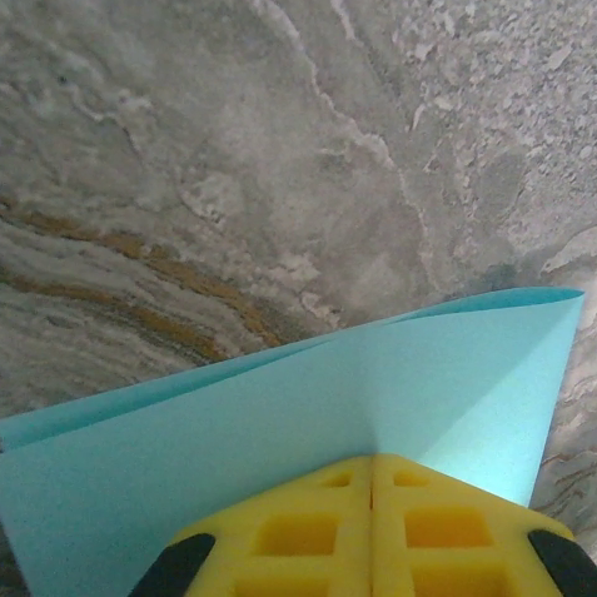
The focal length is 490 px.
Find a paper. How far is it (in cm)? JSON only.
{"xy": [449, 384], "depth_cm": 9.3}
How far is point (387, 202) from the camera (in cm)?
7.4
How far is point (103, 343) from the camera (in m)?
0.06
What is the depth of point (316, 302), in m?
0.07
